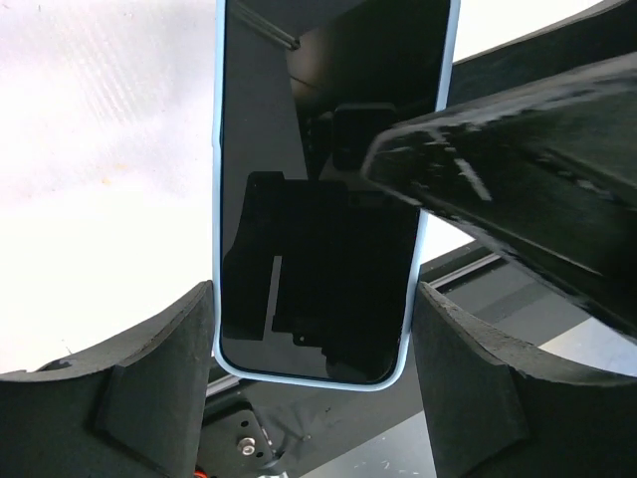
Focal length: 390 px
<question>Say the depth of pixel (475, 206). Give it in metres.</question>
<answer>0.093 metres</answer>
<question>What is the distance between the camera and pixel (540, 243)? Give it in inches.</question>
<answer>3.6 inches</answer>
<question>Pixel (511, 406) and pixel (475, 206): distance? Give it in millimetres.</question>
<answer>45 millimetres</answer>
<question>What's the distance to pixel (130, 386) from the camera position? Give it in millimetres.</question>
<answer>75 millimetres</answer>
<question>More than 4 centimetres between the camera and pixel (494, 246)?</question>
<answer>yes</answer>
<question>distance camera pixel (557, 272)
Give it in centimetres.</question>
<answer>9.1 centimetres</answer>
